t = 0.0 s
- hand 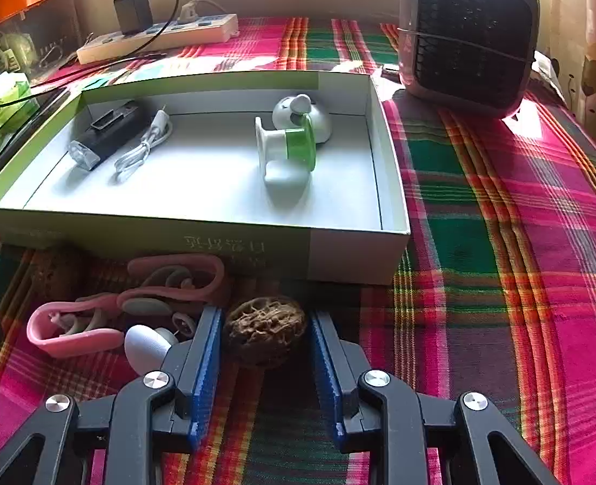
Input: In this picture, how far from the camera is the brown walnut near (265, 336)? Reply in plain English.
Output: The distance from the camera to the brown walnut near (265, 336) is 0.106 meters.
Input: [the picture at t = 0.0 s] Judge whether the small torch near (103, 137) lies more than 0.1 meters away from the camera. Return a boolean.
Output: true
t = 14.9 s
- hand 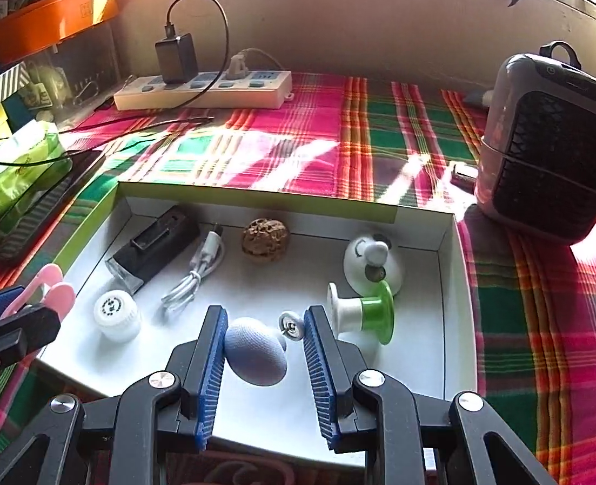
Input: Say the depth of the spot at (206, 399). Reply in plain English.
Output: The camera is separated from the spot at (206, 399) by 0.074 meters.
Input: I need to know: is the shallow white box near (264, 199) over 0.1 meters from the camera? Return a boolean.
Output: true
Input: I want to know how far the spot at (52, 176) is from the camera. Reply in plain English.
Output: In camera coordinates, the spot at (52, 176) has a depth of 0.298 meters.
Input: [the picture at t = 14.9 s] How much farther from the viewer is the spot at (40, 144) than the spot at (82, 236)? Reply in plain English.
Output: Behind the spot at (82, 236), at a greater camera distance, sits the spot at (40, 144), by 0.088 meters.
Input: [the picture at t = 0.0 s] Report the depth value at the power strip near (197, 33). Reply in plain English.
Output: From the lens, the power strip near (197, 33) is about 0.356 meters away.
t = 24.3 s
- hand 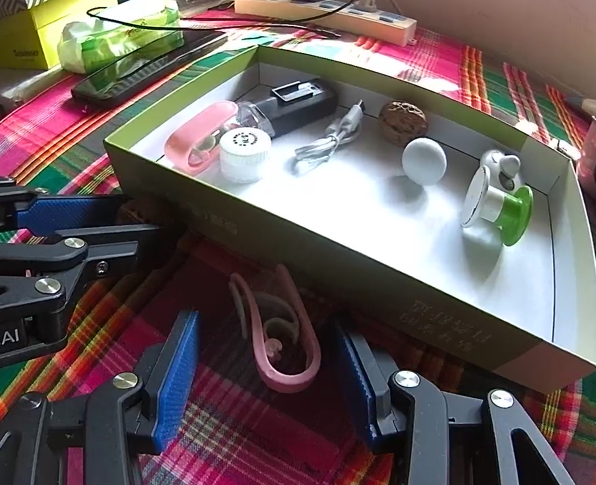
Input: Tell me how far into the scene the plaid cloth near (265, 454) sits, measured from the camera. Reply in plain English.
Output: Relative to the camera, the plaid cloth near (265, 454) sits at a depth of 0.097 meters.
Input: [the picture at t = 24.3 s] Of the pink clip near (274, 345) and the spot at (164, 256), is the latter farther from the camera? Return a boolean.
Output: true
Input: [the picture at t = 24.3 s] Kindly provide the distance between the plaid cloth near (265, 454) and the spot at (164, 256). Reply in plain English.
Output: The real-world distance between the plaid cloth near (265, 454) and the spot at (164, 256) is approximately 0.088 meters.
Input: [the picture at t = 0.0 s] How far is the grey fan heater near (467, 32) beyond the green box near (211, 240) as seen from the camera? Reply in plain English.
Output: Relative to the camera, the grey fan heater near (467, 32) is deeper than the green box near (211, 240) by 0.060 meters.
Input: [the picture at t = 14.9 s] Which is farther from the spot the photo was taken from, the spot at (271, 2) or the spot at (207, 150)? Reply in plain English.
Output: Between the spot at (271, 2) and the spot at (207, 150), the greater distance from the camera belongs to the spot at (271, 2).
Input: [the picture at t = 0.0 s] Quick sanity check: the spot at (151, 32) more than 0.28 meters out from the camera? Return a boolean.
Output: true
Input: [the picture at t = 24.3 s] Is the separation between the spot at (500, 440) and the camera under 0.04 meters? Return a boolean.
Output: false
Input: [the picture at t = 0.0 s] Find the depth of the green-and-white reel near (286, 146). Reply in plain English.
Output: The green-and-white reel near (286, 146) sits 0.174 meters from the camera.
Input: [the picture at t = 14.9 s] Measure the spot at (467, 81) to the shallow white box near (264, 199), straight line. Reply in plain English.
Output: distance from the spot at (467, 81) to the shallow white box near (264, 199) is roughly 0.424 meters
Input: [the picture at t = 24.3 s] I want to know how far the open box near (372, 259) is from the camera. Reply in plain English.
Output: The open box near (372, 259) has a depth from the camera of 0.103 meters.
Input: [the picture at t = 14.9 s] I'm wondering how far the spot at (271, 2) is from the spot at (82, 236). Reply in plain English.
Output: Between the spot at (82, 236) and the spot at (271, 2), the distance is 0.443 meters.
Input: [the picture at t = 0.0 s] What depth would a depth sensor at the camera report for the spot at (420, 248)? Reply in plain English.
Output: The camera sees the spot at (420, 248) at a depth of 0.158 meters.
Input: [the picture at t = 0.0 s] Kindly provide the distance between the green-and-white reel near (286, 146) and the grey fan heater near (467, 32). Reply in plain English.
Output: The distance from the green-and-white reel near (286, 146) to the grey fan heater near (467, 32) is 0.172 meters.
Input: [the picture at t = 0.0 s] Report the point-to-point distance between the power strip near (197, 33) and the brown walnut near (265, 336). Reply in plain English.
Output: Straight-line distance, the power strip near (197, 33) to the brown walnut near (265, 336): 0.407 meters.
